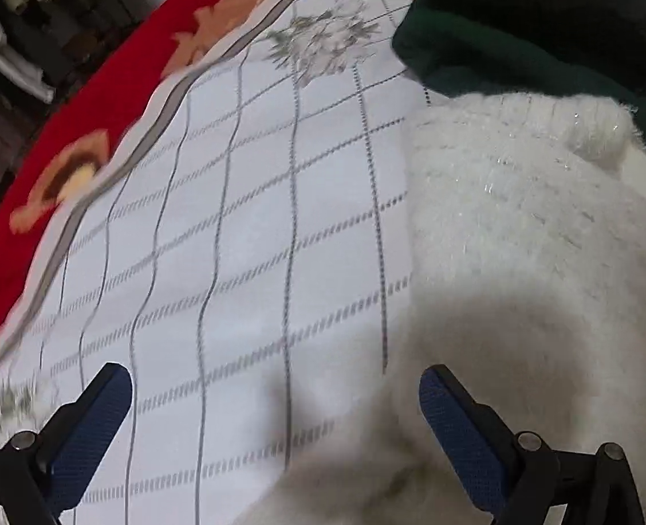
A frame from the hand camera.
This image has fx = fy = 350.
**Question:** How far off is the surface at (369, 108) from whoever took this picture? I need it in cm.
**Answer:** about 24.7 cm

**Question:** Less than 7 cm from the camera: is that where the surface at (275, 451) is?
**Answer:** no

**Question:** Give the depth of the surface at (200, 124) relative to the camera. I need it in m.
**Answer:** about 0.278 m

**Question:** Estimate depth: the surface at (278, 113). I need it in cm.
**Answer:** about 26.3 cm

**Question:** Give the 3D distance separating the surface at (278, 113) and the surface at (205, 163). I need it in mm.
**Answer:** about 72 mm

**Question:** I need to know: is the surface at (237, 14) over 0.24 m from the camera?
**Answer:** yes

